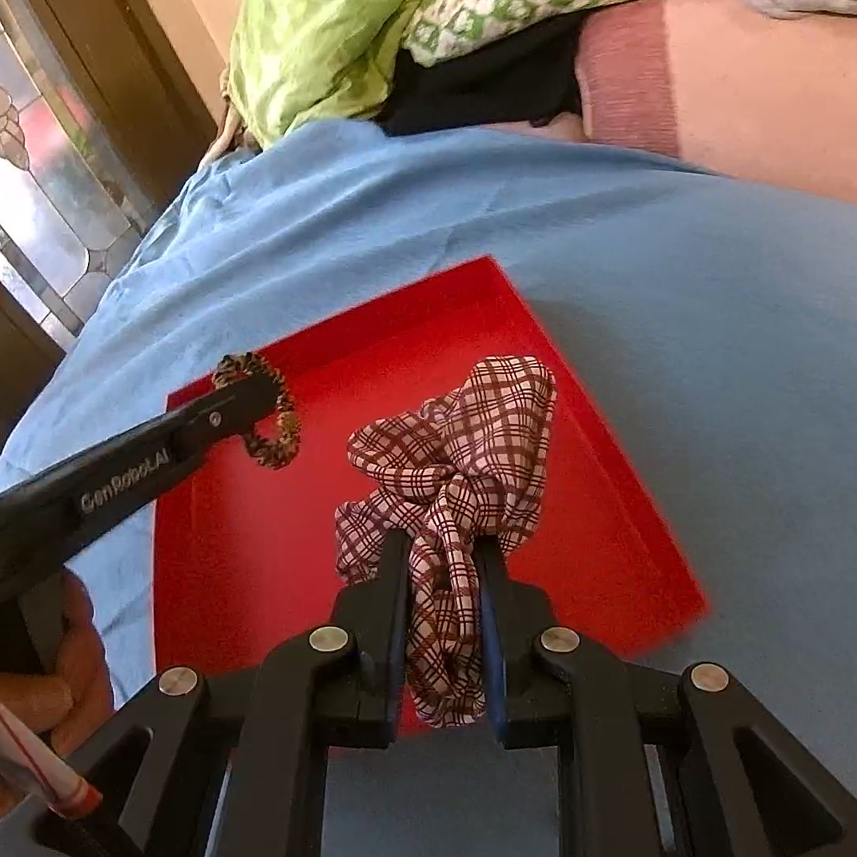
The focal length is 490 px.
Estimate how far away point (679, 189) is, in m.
0.350
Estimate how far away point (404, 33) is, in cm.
45.1
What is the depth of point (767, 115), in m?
0.302
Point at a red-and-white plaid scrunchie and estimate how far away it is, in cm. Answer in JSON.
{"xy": [459, 448], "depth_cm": 12.3}
